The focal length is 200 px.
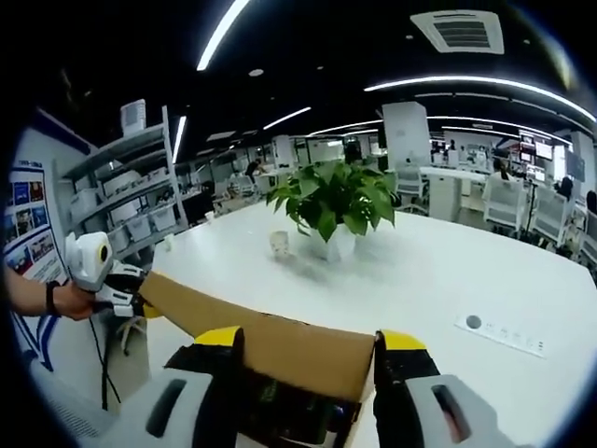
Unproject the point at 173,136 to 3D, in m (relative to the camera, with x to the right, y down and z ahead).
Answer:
(-3.155, -2.419, 3.339)

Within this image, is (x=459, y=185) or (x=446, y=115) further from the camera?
(x=446, y=115)

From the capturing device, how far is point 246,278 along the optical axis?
1.946 feet

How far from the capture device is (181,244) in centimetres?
102.2

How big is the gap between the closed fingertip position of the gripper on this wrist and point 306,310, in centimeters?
32.7

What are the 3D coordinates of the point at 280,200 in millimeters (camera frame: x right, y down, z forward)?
(-83, -120, 582)

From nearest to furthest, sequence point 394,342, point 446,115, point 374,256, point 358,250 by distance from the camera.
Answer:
1. point 394,342
2. point 374,256
3. point 358,250
4. point 446,115

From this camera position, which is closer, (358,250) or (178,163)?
(358,250)

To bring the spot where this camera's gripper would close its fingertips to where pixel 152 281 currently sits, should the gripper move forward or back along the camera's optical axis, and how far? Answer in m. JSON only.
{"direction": "forward", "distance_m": 0.073}

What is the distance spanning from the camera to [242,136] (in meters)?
5.34

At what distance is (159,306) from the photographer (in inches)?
6.39

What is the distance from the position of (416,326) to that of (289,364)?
13.77 inches

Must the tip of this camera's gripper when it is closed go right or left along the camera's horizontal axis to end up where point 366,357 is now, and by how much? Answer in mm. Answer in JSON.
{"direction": "right", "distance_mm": 19}

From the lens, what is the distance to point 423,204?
2809mm

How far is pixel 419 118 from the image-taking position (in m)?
3.92

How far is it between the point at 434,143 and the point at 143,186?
6681mm

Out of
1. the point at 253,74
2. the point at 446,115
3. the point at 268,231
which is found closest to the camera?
the point at 268,231

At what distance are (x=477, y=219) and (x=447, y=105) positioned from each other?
12.446 ft

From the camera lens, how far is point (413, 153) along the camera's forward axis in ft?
14.19

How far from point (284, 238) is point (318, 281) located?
21.2cm

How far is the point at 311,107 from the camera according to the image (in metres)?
4.28

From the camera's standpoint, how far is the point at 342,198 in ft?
1.71

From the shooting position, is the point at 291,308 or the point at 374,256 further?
the point at 374,256

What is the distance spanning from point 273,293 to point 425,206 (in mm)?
3078

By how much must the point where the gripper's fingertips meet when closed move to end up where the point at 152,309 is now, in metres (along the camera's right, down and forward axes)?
(-0.223, 0.039, 0.067)

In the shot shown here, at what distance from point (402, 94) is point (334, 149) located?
2.61m

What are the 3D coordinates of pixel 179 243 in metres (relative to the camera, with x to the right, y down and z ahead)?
(-0.800, 0.019, 1.043)
